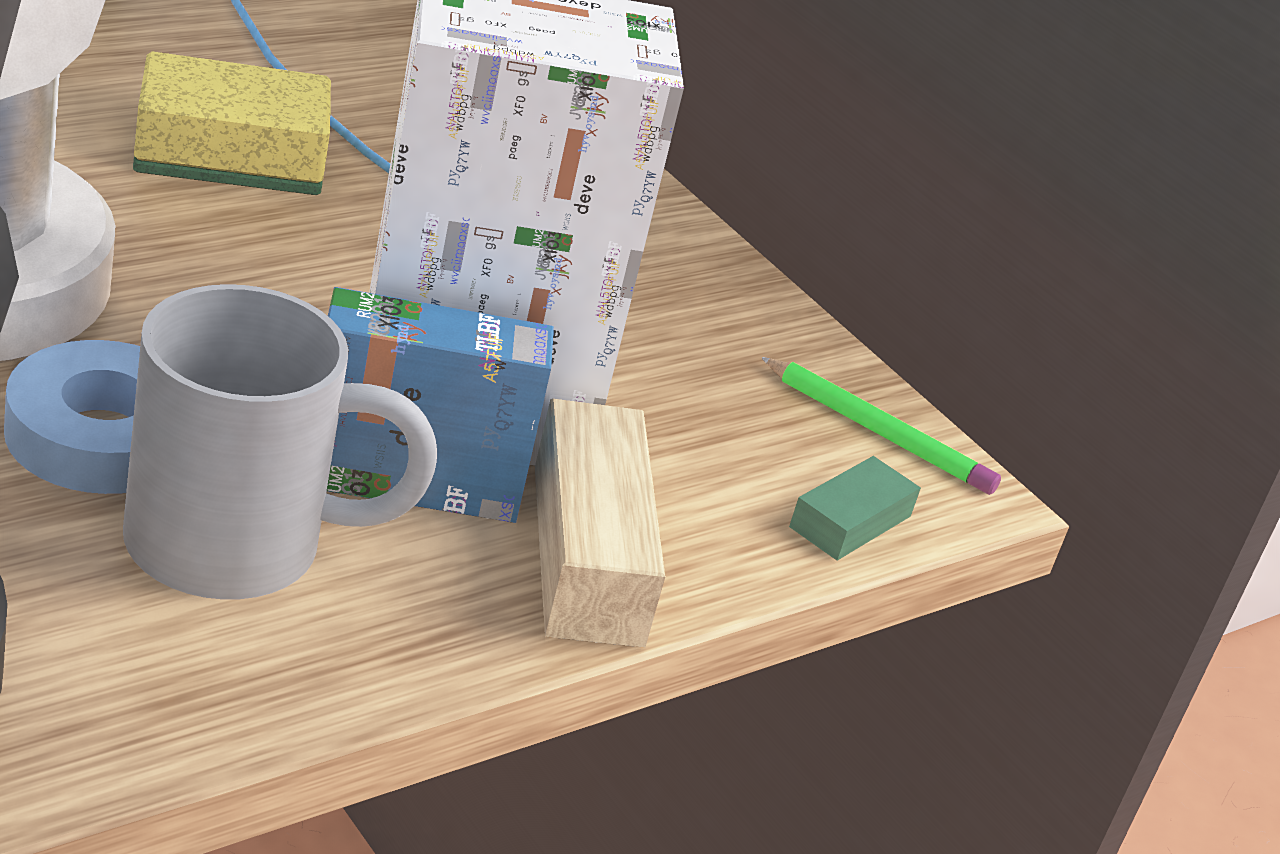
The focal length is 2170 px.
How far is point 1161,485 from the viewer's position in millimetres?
1034

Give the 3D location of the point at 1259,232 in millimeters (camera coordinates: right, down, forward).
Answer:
(274, -86, 960)

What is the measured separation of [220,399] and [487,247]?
135 millimetres

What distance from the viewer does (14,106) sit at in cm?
81.0

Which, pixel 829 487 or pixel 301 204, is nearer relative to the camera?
pixel 829 487

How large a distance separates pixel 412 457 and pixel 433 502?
64mm

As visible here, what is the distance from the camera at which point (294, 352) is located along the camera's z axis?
0.779m

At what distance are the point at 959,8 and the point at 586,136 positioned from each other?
14.38 inches

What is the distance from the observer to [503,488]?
0.823m

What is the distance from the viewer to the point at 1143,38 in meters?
0.991

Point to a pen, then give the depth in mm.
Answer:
(886, 425), 930 mm

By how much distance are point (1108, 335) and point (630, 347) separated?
0.811ft

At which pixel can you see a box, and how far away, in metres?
(457, 392), 0.798 metres

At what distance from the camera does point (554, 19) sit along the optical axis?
31.19 inches

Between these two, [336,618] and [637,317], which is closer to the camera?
[336,618]

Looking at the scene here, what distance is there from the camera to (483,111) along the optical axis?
0.772m

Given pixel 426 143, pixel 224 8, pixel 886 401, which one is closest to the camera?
pixel 426 143

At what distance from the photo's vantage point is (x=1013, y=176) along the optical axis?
1073 millimetres

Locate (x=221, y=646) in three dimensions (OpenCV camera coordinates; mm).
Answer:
(-144, 75, 745)
